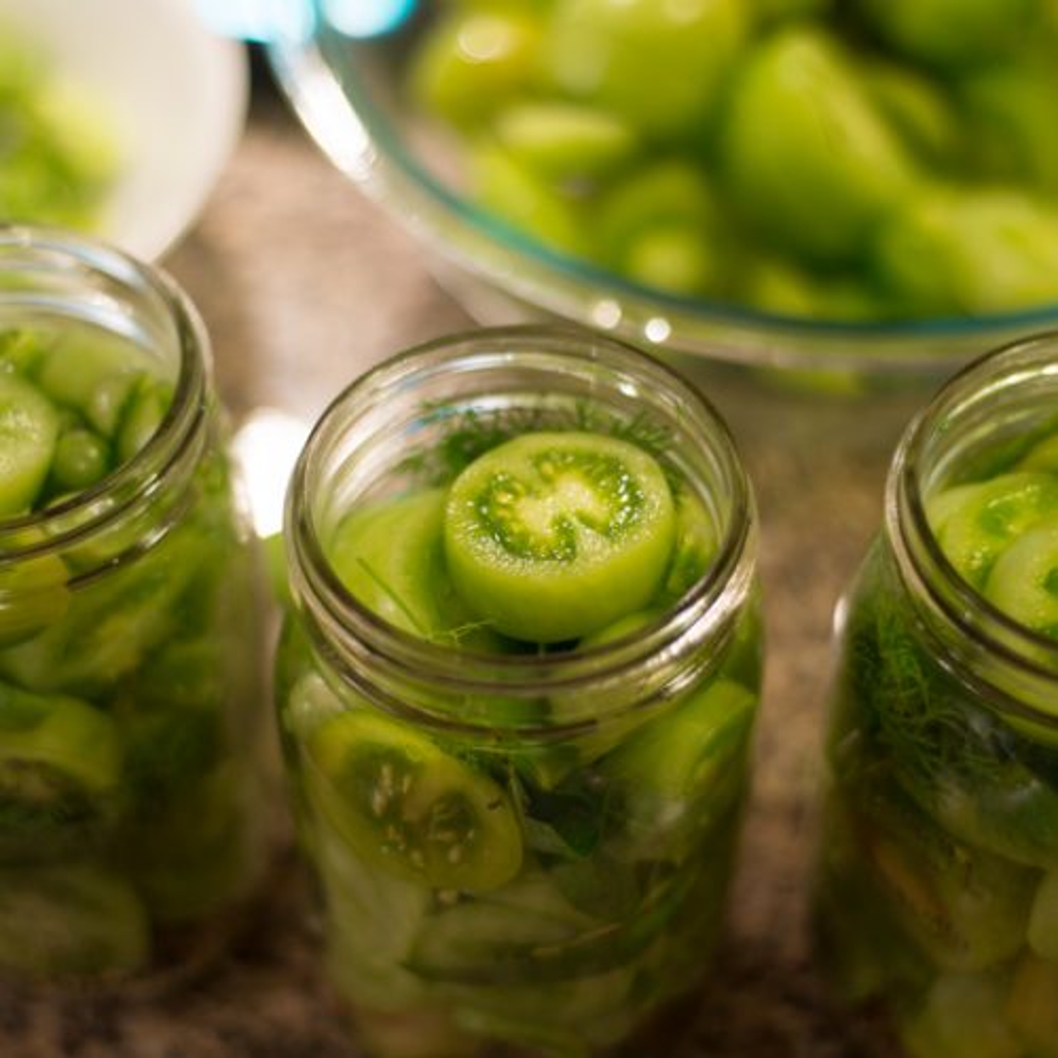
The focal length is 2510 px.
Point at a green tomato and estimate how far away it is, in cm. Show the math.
Pixel: (811, 149)
Opposite edges: (775, 34), (845, 259)
Span in the image = sqrt((845 - 775)^2 + (259 - 34)^2) = 236 px
Physical span: about 5.6 cm
Depth = focal length * physical span / span in the image = 2510 * 5.6 / 236 = 59.6 cm
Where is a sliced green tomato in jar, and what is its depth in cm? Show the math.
Pixel: (559, 534)
Opposite edges: (449, 563), (671, 502)
Span in the image = sqrt((671 - 449)^2 + (563 - 502)^2) = 230 px
Physical span: about 3.8 cm
Depth = focal length * physical span / span in the image = 2510 * 3.8 / 230 = 41.5 cm
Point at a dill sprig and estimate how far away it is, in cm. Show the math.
Pixel: (513, 424)
Opposite edges: (400, 462), (667, 428)
Span in the image = sqrt((667 - 400)^2 + (462 - 428)^2) = 269 px
Physical span: about 4.8 cm
Depth = focal length * physical span / span in the image = 2510 * 4.8 / 269 = 44.8 cm
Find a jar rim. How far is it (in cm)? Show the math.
Pixel: (517, 667)
Opposite edges: (288, 523), (754, 536)
Span in the image = sqrt((754 - 288)^2 + (536 - 523)^2) = 466 px
Physical span: about 7.5 cm
Depth = focal length * physical span / span in the image = 2510 * 7.5 / 466 = 40.4 cm
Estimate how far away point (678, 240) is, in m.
0.601
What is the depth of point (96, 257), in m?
0.466
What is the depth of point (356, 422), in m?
0.438
